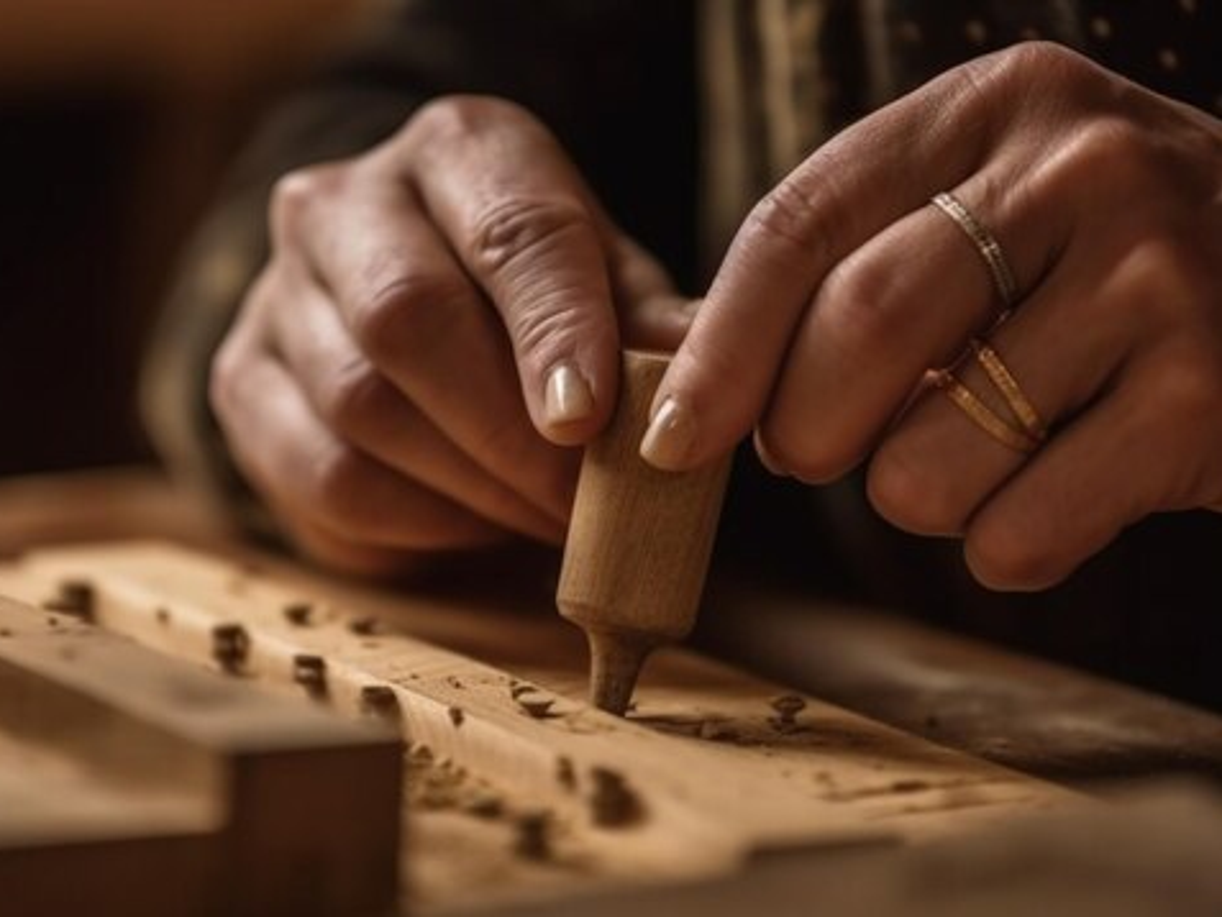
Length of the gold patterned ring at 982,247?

21mm.

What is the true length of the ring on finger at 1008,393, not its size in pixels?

21mm.

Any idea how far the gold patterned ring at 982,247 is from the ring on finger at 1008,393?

24mm.

